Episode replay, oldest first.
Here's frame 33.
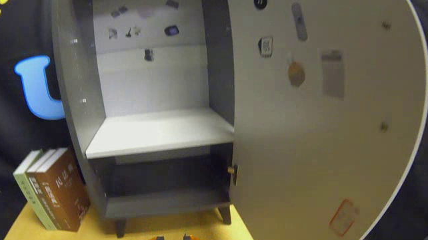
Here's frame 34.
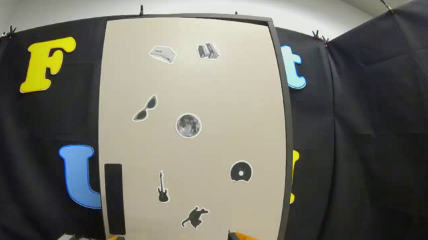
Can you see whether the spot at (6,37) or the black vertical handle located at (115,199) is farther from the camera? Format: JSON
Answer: {"value": "spot at (6,37)"}
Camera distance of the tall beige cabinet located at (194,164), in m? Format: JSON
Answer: {"value_m": 0.334}
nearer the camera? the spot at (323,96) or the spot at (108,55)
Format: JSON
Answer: {"value": "spot at (108,55)"}
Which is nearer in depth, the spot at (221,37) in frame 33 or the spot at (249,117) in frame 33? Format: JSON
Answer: {"value": "spot at (249,117) in frame 33"}
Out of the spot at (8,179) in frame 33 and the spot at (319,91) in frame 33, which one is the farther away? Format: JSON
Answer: {"value": "spot at (8,179) in frame 33"}
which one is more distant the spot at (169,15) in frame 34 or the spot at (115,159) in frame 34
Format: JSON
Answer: {"value": "spot at (169,15) in frame 34"}
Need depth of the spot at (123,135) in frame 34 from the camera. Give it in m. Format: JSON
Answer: {"value_m": 0.333}
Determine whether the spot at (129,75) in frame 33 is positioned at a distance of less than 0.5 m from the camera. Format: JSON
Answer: {"value": false}
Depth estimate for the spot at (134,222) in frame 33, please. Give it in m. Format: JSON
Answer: {"value_m": 0.573}
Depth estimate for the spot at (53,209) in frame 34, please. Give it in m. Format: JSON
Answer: {"value_m": 0.631}
